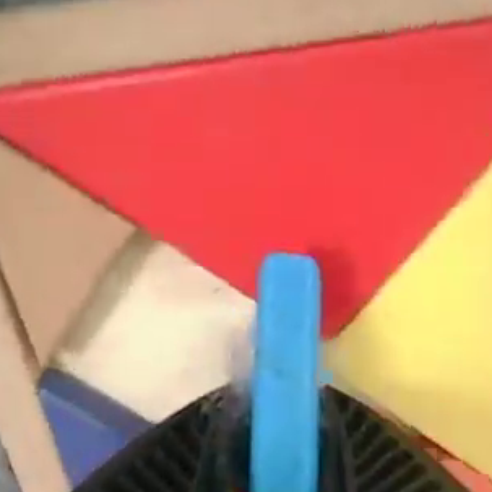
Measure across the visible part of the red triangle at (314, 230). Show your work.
Actual span ≈ 4.7 cm
Opposite edges: (289, 49), (329, 335)
Span in pixels = √((329 - 289)² + (335 - 49)²) = 289 px
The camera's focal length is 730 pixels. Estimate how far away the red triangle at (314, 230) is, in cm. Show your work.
Distance from the camera = focal length · actual span / span in pixels = 730 · 4.7 / 289 = 11.9 cm
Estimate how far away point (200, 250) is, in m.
0.117
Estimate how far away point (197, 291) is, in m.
0.131
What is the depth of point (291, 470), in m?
0.109
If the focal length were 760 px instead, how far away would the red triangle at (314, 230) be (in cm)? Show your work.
Distance from the camera = focal length · actual span / span in pixels = 760 · 4.7 / 289 = 12.4 cm
